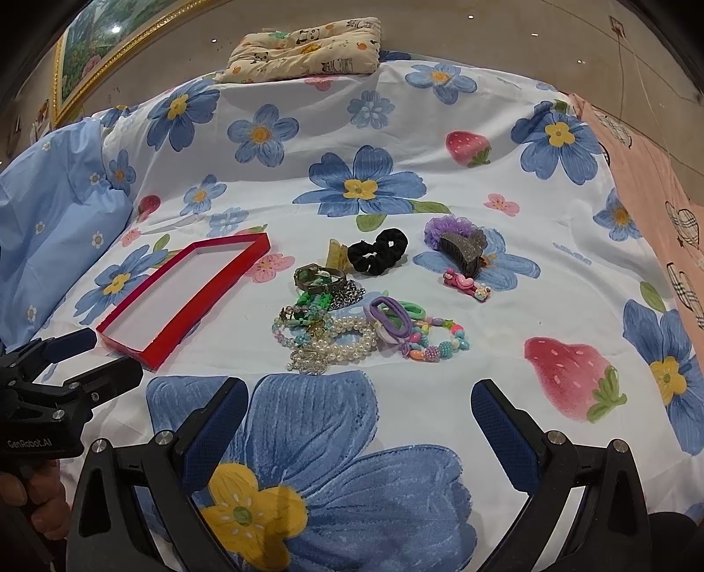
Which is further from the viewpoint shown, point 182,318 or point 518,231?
point 518,231

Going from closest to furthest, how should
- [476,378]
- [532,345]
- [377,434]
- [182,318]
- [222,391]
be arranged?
1. [222,391]
2. [377,434]
3. [476,378]
4. [532,345]
5. [182,318]

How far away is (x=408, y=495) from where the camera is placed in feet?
0.447

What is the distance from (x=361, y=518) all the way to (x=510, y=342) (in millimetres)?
200

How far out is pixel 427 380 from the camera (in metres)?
0.197

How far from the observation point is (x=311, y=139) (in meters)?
0.564

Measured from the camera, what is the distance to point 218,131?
20.63 inches

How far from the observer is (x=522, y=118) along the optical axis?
0.457 meters

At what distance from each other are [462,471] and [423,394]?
66mm

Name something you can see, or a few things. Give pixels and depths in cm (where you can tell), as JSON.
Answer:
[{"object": "pearl bracelet", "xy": [347, 342]}, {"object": "floral sheet", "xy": [396, 440], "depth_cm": 16.7}, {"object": "pink blanket", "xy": [660, 198]}, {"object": "light blue cushion", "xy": [48, 207]}, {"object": "small cartoon-print pillow", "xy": [307, 51]}, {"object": "white sheet", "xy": [440, 145], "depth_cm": 54.9}]

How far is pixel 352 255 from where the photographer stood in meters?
0.340

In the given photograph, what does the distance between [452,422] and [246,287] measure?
0.305 metres

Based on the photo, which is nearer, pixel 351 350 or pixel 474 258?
pixel 351 350

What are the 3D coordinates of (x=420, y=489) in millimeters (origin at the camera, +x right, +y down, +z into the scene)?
(40, 117, 138)

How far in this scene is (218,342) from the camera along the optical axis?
0.268 meters

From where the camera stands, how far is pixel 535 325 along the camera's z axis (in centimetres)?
24.4

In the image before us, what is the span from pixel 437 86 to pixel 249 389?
0.716 m

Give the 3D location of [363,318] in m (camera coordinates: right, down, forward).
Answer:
(0.007, 0.017, 0.280)
